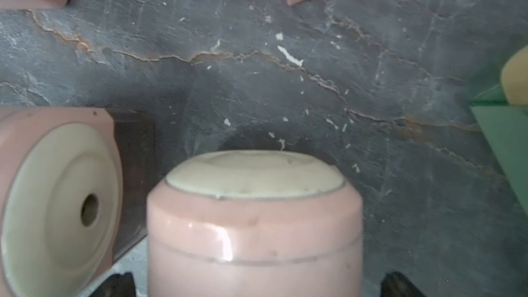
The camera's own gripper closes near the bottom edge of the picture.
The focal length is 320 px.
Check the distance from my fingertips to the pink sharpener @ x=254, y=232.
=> about 0.044 meters
